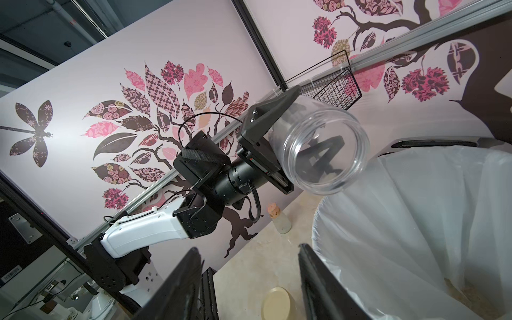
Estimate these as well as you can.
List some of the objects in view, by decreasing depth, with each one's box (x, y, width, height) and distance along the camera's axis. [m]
- small glass bottle: [267, 203, 25, 31]; 0.722 m
- round beige lid: [267, 202, 14, 17]; 0.708 m
- round beige lid: [261, 287, 34, 33]; 0.407 m

